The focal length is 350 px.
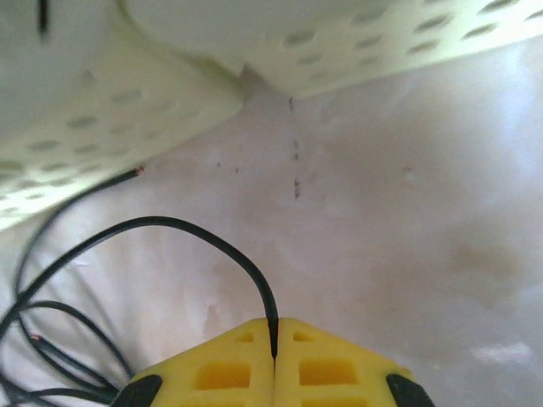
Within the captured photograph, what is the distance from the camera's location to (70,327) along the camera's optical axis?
0.533 feet

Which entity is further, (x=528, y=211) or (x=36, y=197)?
(x=36, y=197)

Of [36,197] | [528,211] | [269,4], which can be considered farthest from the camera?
[36,197]

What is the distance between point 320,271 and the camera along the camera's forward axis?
0.129 meters

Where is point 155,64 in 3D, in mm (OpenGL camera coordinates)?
(-22, 27, -67)

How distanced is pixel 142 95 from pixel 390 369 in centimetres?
7.6

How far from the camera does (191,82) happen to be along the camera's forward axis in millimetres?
86

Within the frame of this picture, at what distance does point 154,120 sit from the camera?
98mm

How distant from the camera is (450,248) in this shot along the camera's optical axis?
117 millimetres

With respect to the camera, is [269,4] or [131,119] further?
[131,119]

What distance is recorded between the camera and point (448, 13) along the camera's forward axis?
76 millimetres

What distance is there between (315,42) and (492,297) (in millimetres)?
99

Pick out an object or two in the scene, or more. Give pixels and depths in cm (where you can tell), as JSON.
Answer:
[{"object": "tabletop", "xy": [410, 213], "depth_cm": 12.0}, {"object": "baskets", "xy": [163, 92], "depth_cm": 8.1}, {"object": "black cable", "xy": [193, 228]}]

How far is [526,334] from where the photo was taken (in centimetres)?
11.2

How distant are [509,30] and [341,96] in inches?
2.01

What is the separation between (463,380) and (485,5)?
0.372ft

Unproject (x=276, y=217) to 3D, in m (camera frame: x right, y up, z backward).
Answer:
(0.002, -0.005, -0.133)

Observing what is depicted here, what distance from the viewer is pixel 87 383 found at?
0.523 feet
